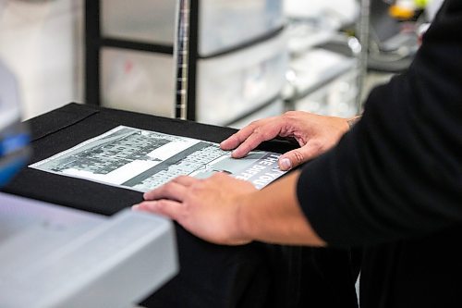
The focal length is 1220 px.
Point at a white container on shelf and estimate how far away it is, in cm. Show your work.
Position in the image: (240, 80)
Opposite edges: (196, 110), (286, 50)
Size in the image = sqrt((286 - 196)**2 + (110 - 50)**2) = 108 px
True size ~ 28.0 cm
Depth = focal length * true size / size in the image = 1220 * 28.0 / 108 = 316.3 cm
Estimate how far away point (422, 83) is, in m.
1.530
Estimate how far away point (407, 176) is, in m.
1.510
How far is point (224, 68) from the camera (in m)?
3.018
